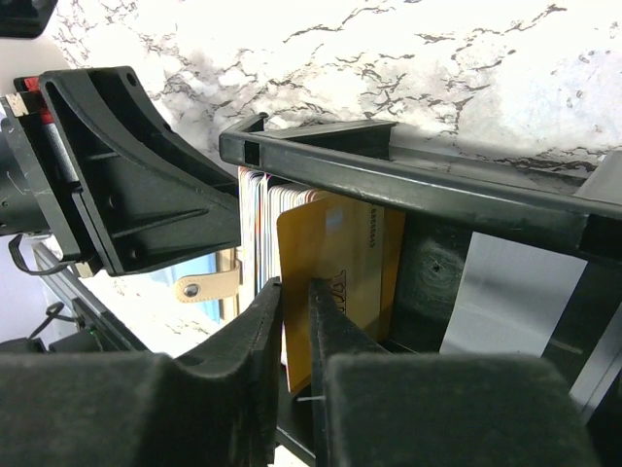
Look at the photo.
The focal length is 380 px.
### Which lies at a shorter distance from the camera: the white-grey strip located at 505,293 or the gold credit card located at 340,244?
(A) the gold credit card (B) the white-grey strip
B

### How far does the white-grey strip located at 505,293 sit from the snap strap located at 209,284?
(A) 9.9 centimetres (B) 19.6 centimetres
B

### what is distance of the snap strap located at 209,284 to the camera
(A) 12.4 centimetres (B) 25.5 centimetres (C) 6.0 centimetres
B

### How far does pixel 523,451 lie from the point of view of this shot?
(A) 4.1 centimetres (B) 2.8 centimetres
B

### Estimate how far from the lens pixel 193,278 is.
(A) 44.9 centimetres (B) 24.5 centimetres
B

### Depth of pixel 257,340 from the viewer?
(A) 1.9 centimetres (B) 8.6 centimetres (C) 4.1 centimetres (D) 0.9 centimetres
B

